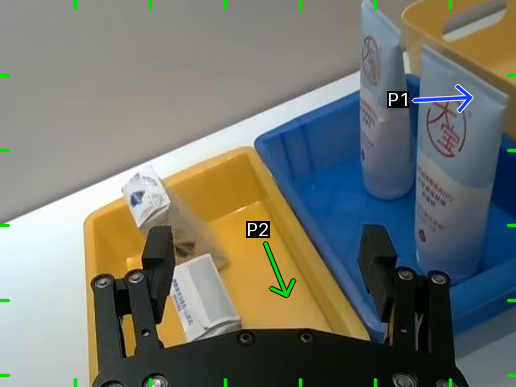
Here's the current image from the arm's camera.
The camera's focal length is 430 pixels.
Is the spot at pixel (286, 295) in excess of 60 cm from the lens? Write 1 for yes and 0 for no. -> 0
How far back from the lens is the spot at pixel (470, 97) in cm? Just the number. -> 23.7
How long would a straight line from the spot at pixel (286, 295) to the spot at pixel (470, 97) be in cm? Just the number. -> 22.7
